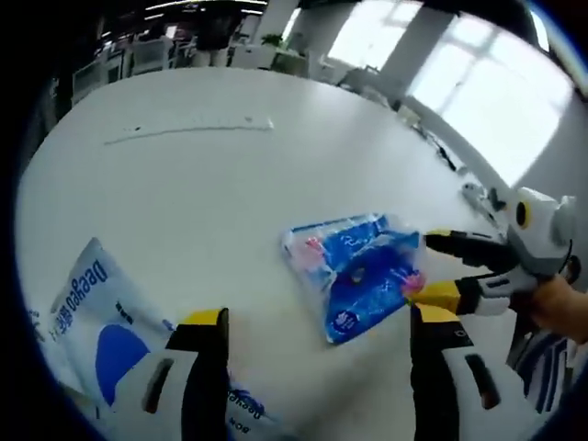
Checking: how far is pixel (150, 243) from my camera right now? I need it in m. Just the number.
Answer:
0.120
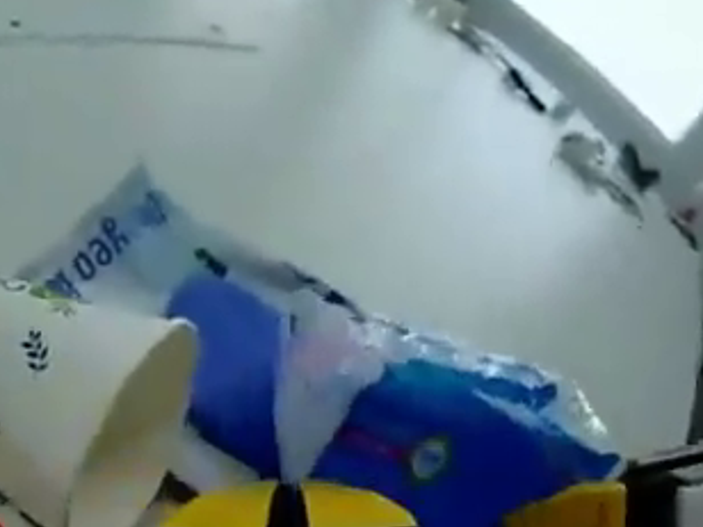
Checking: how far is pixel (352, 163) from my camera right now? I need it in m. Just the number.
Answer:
0.378
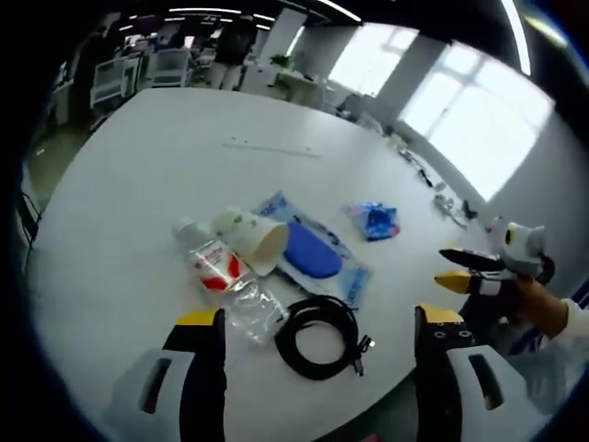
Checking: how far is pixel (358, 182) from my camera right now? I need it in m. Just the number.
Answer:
0.559
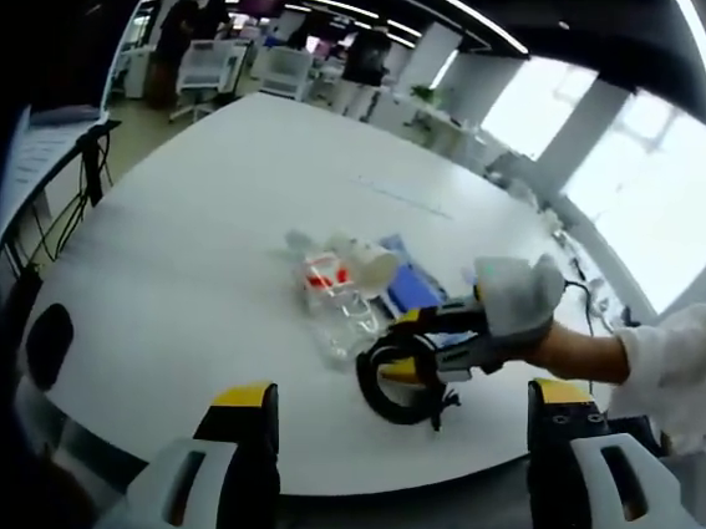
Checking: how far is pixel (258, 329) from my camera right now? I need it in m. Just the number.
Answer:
0.267
